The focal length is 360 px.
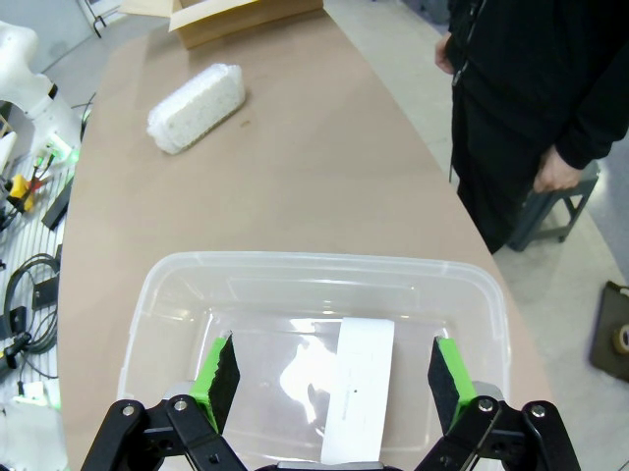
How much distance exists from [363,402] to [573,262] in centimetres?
141.9

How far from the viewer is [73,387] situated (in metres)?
0.377

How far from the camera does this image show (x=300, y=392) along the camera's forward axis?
353 millimetres

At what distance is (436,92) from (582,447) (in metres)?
1.868

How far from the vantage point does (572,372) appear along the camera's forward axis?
1.041 metres

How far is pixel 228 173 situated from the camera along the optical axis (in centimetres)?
50.4

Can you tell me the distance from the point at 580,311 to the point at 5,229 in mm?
2011

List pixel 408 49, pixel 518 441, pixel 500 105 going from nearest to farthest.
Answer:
pixel 518 441 → pixel 500 105 → pixel 408 49

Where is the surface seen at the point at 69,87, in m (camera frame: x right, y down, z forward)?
(-2.410, -1.530, 2.675)

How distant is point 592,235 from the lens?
1.260m

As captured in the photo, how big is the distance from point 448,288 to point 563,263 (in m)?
1.302

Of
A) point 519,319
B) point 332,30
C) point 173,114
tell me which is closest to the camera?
point 519,319

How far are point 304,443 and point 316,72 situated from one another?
0.580 meters

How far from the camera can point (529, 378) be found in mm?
318

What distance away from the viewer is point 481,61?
19.80 inches

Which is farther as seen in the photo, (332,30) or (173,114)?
(332,30)

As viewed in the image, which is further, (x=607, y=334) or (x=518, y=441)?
(x=607, y=334)

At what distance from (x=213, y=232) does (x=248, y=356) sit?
173mm

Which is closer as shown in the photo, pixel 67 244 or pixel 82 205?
pixel 67 244

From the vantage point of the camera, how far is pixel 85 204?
528mm

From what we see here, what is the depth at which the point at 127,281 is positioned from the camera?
0.443 m

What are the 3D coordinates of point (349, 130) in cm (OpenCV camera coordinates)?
(5.1, -16.7, 51.1)

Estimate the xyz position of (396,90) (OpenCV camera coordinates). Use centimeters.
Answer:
(45.4, -85.1, 183.3)
